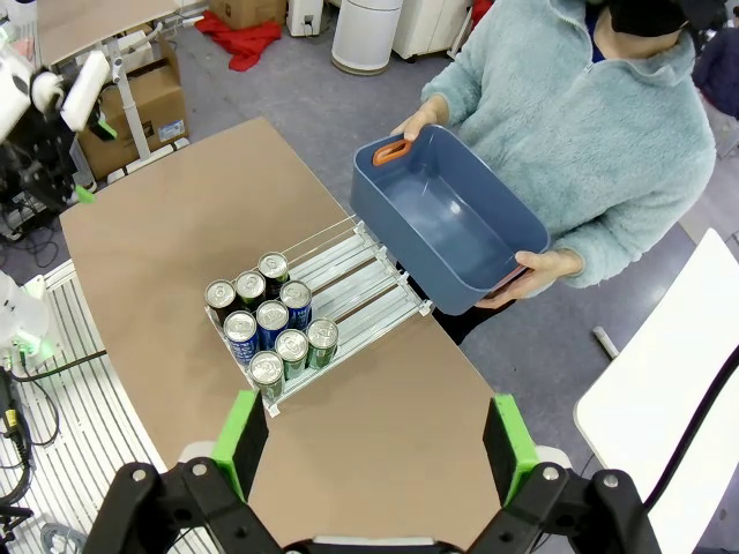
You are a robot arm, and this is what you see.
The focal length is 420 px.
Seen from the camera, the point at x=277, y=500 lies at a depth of 639 millimeters.
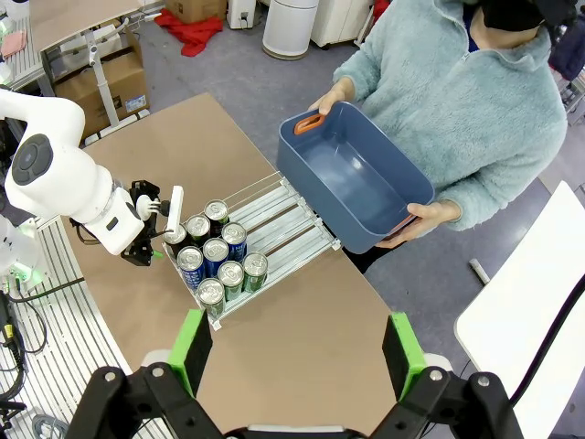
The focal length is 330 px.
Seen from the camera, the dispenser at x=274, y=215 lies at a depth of 858 millimeters.
